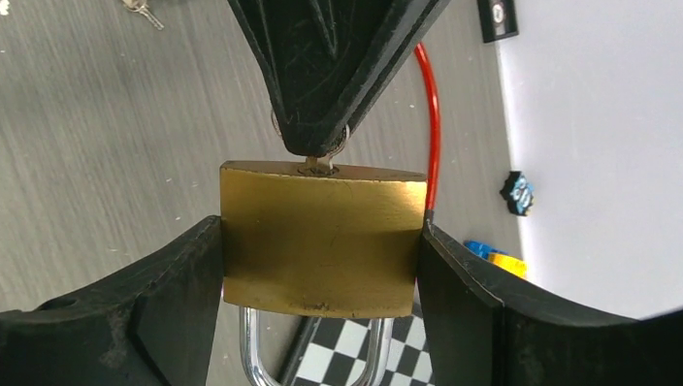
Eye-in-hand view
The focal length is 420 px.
What's the depth of the point at (588, 193) in this frame? A rough figure will do.
=> 65 centimetres
Work out how far the point at (643, 271) is from the camera's viewpoint. A rough figure will do.
=> 62 centimetres
Is the point at (317, 311) more distant from the camera than 27 centimetres?
=> no
Guess how far the point at (64, 19) is from the lens. A rough figure will do.
=> 30 centimetres
I'm trying to tell which is farther from the camera, the point at (586, 213) or the point at (429, 293).
=> the point at (586, 213)
Give me the direct distance from the point at (504, 170) to the point at (643, 271). A rough figure will do.
=> 24 centimetres
